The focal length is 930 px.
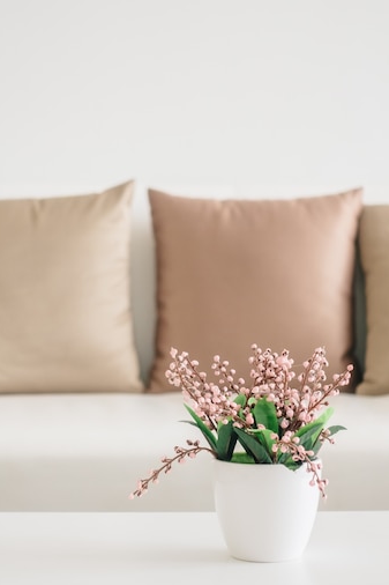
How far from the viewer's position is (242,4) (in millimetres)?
3132

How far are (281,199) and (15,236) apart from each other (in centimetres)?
76

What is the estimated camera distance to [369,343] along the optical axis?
8.27 feet

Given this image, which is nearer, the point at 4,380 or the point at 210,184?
the point at 4,380

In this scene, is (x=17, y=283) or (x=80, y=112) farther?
(x=80, y=112)

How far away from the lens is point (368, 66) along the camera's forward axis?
3.14 meters

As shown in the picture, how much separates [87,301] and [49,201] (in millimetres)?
325

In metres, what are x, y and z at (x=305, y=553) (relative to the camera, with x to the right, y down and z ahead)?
(0.15, 0.34, 1.22)

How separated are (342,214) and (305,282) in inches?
9.7

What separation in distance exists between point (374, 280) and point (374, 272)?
0.02 m

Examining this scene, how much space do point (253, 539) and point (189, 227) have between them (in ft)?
4.91

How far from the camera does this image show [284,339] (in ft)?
8.11

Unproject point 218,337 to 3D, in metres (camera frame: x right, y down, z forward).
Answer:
(0.06, 0.12, 2.48)

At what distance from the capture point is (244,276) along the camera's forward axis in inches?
98.6

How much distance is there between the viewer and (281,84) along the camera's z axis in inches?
123

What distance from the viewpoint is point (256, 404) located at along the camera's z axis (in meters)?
1.18

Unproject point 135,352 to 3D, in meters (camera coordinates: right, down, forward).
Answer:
(-0.16, 0.17, 2.60)

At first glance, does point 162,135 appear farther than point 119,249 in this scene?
Yes

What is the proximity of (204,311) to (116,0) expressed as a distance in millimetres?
1223

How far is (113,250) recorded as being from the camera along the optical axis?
8.49 feet

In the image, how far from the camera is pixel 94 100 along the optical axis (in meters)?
3.10
